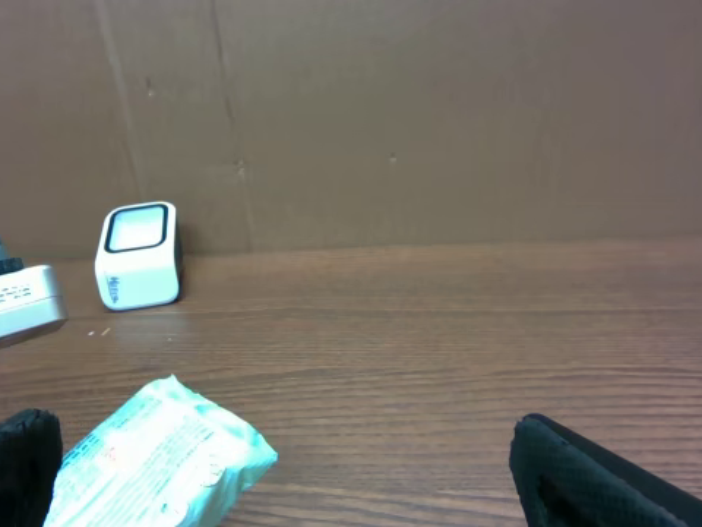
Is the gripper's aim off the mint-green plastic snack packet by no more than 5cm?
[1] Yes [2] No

[2] No

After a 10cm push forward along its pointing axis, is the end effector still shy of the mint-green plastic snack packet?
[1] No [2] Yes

[1] No

